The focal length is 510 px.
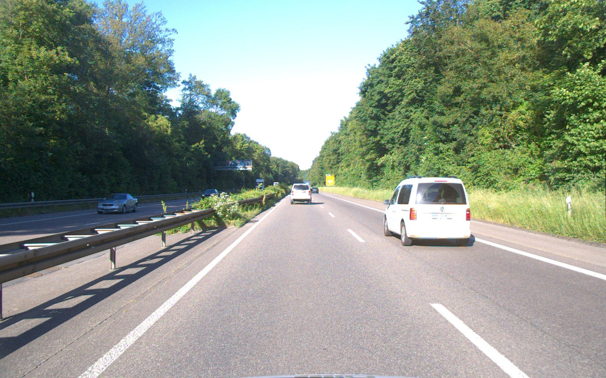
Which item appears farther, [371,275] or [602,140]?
[602,140]

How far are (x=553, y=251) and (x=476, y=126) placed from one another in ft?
82.7

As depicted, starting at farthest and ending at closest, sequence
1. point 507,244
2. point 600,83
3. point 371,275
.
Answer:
point 600,83 > point 507,244 > point 371,275

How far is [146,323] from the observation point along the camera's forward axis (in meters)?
5.63

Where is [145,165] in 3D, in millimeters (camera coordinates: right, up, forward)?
(-19070, 2283, 59763)

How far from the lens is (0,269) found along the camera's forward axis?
233 inches

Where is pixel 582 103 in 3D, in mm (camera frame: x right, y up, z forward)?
(11321, 3256, 21008)

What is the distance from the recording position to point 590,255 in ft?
38.5

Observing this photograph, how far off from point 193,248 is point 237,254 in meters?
2.04

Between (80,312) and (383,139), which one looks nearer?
(80,312)

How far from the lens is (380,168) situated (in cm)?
7027

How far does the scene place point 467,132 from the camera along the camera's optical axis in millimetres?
38369

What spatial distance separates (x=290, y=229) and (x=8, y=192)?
23353 millimetres

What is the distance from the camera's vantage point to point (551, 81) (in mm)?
29739

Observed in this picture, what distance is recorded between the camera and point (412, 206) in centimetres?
1309

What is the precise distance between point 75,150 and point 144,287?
3388 centimetres

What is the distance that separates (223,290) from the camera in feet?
24.7

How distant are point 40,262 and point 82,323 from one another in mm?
1427

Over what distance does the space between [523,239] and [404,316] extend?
10.5m

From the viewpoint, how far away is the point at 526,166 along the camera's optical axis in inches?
1208

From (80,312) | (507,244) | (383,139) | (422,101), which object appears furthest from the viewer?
(383,139)

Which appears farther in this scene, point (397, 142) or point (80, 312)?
point (397, 142)

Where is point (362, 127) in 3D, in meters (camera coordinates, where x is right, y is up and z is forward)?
(7.99, 8.07, 74.07)
